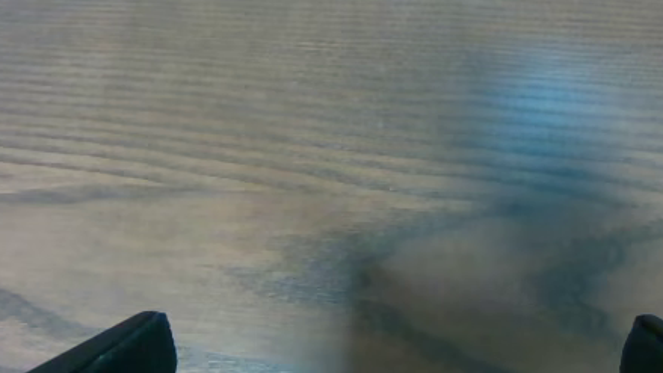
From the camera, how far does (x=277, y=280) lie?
0.209m

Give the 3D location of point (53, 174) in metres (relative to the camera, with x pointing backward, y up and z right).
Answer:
(-0.250, 0.006, -0.131)

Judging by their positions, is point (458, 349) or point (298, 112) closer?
point (458, 349)

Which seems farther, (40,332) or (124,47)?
(124,47)

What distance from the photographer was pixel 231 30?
0.868 feet

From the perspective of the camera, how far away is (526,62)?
0.224 m

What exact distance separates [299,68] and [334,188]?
0.223 ft

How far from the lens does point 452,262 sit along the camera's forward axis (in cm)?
19.7

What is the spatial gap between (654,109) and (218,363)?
216 millimetres

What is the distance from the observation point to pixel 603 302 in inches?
7.06

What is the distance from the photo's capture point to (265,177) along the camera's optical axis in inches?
8.97

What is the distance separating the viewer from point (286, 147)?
232 mm

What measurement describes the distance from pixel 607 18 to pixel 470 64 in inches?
2.91

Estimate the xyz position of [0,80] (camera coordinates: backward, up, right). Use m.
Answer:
(-0.279, 0.056, -0.174)

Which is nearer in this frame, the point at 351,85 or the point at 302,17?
the point at 351,85

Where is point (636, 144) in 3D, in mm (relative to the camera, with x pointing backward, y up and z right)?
(-199, 18, 134)

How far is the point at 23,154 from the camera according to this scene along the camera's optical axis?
0.258 metres

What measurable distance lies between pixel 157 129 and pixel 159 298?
8.2cm

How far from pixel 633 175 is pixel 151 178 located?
0.215m

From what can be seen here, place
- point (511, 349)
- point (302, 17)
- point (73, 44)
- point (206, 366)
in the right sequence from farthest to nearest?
point (73, 44) > point (302, 17) > point (206, 366) > point (511, 349)

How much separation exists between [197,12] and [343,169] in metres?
0.128

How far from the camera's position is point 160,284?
8.59 inches

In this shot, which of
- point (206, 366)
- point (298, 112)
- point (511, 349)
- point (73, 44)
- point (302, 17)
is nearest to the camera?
point (511, 349)
